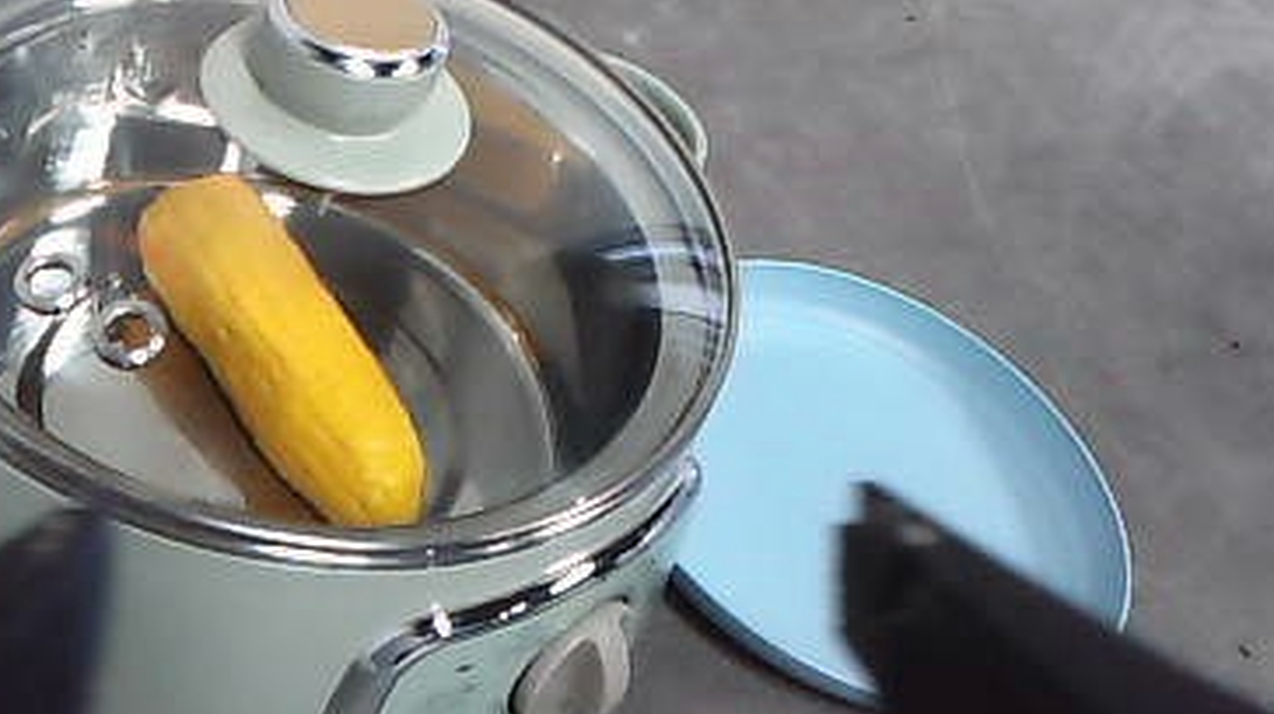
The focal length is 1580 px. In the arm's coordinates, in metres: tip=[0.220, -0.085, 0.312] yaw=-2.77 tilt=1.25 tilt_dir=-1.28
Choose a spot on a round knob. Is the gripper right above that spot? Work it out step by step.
Round knob: at (341, 47)
Where the gripper would land: below the image
Error right in the image ≈ -0.007 m
Error up in the image ≈ 0.235 m
Image right, in the arm's axes = (cos(yaw), sin(yaw)) = (cos(-2.77), sin(-2.77)) = (-0.932, -0.363)
Image up, in the arm's axes = (-sin(yaw), cos(yaw)) = (0.363, -0.932)
Move = error right * image right + error up * image up = -0.007 * (-0.932, -0.363) + 0.235 * (0.363, -0.932) = (0.092, -0.216) m
Goal = tip + move = (0.220, -0.085) + (0.092, -0.216) = (0.312, -0.301) m
Length of the move = sqrt(0.092^2 + (-0.216)^2) = 0.235 m
Lined up (within 0.02 m)? 0.235 >= 0.02, so no
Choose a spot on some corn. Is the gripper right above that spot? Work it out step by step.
Corn: at (274, 348)
Where the gripper would land: below the image
Error right in the image ≈ -0.005 m
Error up in the image ≈ 0.243 m
Image right, in the arm's axes = (cos(yaw), sin(yaw)) = (cos(-2.77), sin(-2.77)) = (-0.932, -0.363)
Image up, in the arm's axes = (-sin(yaw), cos(yaw)) = (0.363, -0.932)
Move = error right * image right + error up * image up = -0.005 * (-0.932, -0.363) + 0.243 * (0.363, -0.932) = (0.093, -0.225) m
Goal = tip + move = (0.220, -0.085) + (0.093, -0.225) = (0.313, -0.310) m
Length of the move = sqrt(0.093^2 + (-0.225)^2) = 0.243 m
Lined up (within 0.02 m)? 0.243 >= 0.02, so no
